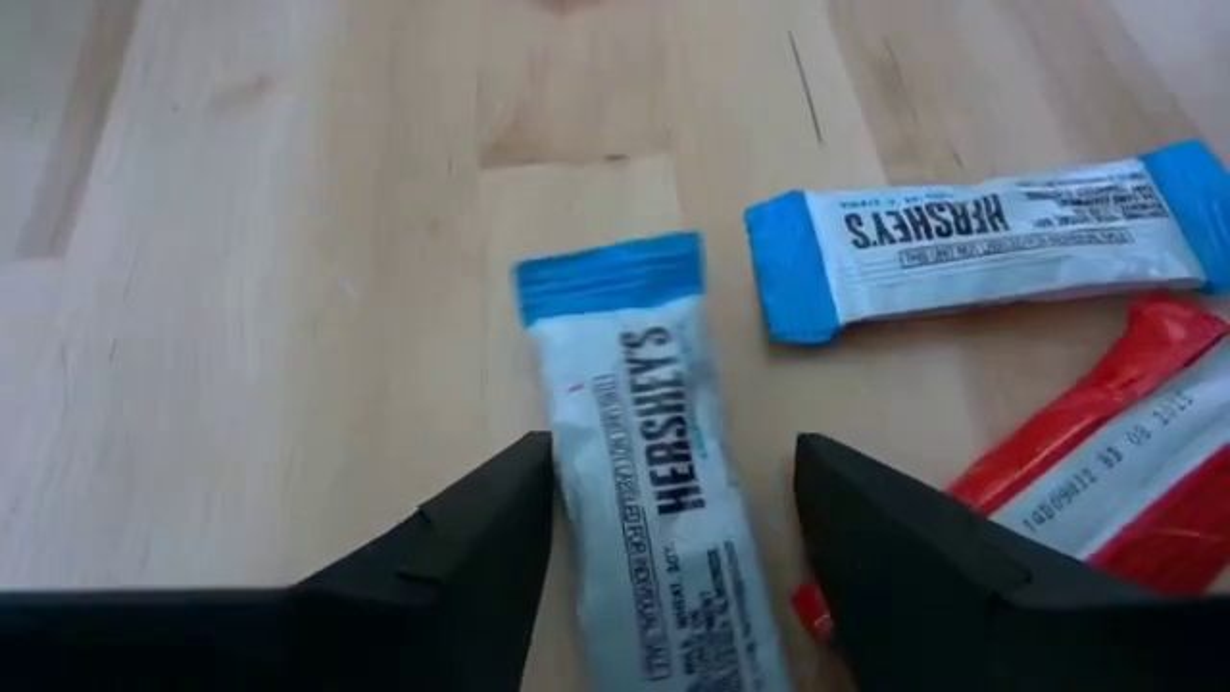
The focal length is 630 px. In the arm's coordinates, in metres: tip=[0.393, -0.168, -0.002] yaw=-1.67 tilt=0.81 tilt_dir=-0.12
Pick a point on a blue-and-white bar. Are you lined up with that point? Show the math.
Blue-and-white bar: pixel (654, 462)
Spot straight below the gripper: (678, 460)
Error right in the image ≈ -0.006 m
Error up in the image ≈ -0.005 m
Image right, in the arm's axes = (cos(yaw), sin(yaw)) = (cos(-1.67), sin(-1.67)) = (-0.099, -0.995)
Image up, in the arm's axes = (-sin(yaw), cos(yaw)) = (0.995, -0.099)
Move = error right × image right + error up × image up = -0.006 × (-0.099, -0.995) + (-0.005) × (0.995, -0.099) = (-0.004, 0.006) m
Target = tip + move = (0.393, -0.168) + (-0.004, 0.006) = (0.389, -0.162) m
Distance to move = √((-0.004)² + 0.006²) = 0.007 m
Lined up (within 0.02 m)? 0.007 < 0.02, so yes
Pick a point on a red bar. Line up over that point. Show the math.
Red bar: pixel (1104, 452)
Spot straight below the gripper: (678, 460)
Error right in the image ≈ 0.064 m
Error up in the image ≈ -0.004 m
Image right, in the arm's axes = (cos(yaw), sin(yaw)) = (cos(-1.67), sin(-1.67)) = (-0.099, -0.995)
Image up, in the arm's axes = (-sin(yaw), cos(yaw)) = (0.995, -0.099)
Move = error right × image right + error up × image up = 0.064 × (-0.099, -0.995) + (-0.004) × (0.995, -0.099) = (-0.010, -0.063) m
Target = tip + move = (0.393, -0.168) + (-0.010, -0.063) = (0.383, -0.231) m
Distance to move = √((-0.010)² + (-0.063)²) = 0.064 m
Lined up before the move (within 0.02 m)? 0.064 ≥ 0.02, so no
